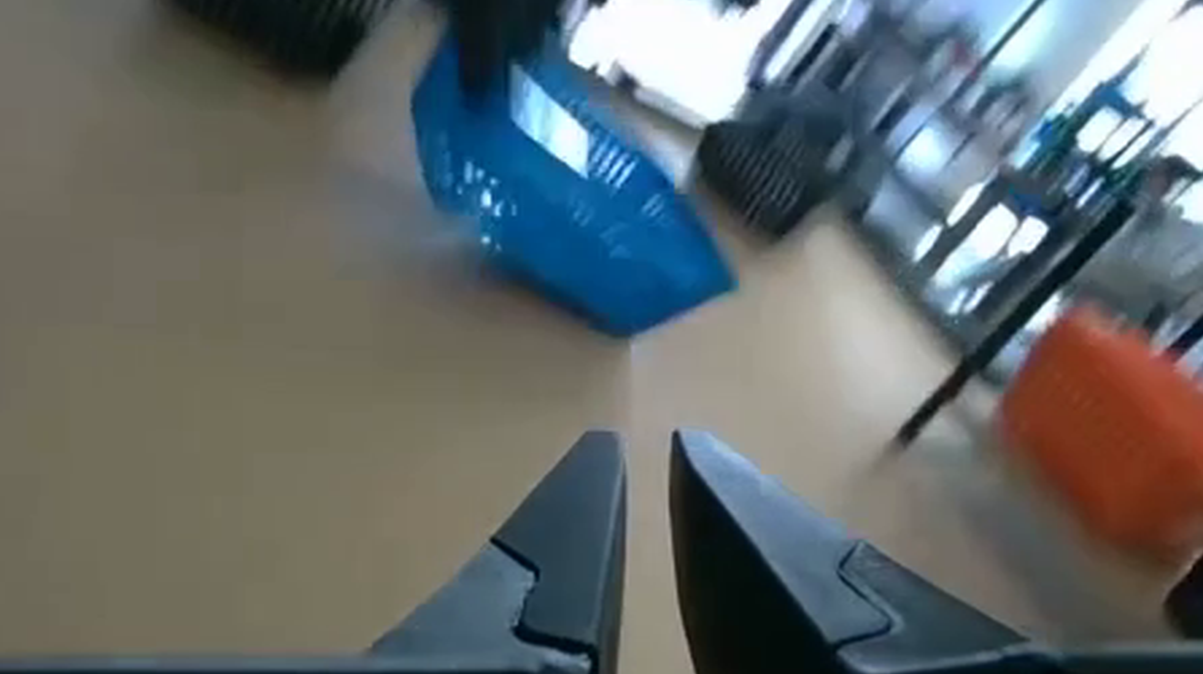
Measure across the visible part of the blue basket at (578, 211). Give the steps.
Real size ≈ 14.2 cm
Opposite edges: (436, 55), (662, 319)
Size in pixels = √((662 - 436)² + (319 - 55)²) = 348 px
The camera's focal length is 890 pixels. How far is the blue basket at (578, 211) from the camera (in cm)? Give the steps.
Distance = focal length · real size / size in pixels = 890 · 14.2 / 348 = 36.3 cm
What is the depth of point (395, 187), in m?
0.392
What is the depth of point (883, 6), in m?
3.999
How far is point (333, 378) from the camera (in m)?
0.275
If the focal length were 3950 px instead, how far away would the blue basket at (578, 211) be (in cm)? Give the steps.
Distance = focal length · real size / size in pixels = 3950 · 14.2 / 348 = 161.2 cm
